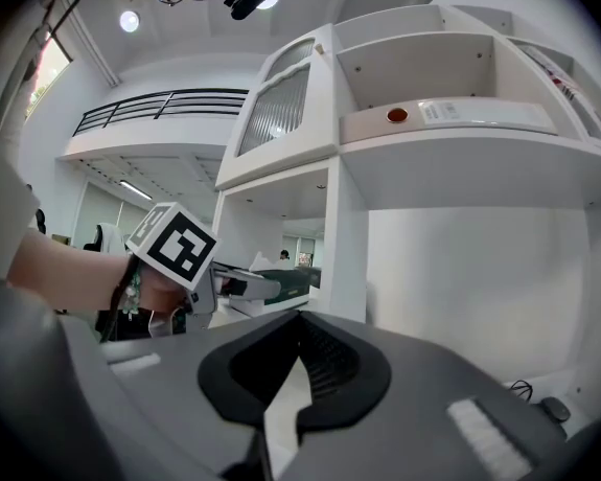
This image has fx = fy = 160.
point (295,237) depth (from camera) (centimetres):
578.4
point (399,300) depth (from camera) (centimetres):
82.7
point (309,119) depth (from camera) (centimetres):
20.8
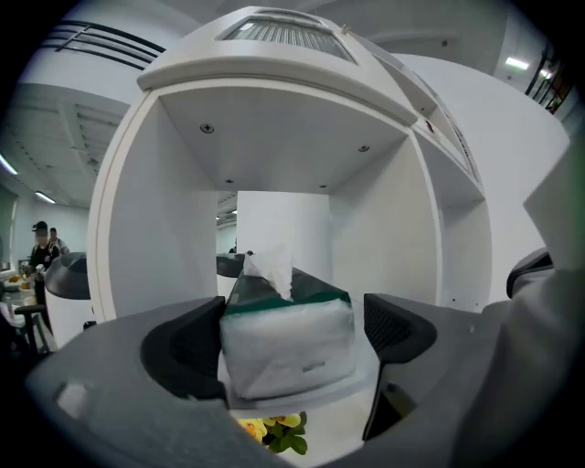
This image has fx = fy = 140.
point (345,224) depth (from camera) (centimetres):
26.5
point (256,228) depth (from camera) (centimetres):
122.4
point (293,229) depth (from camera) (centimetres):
103.0
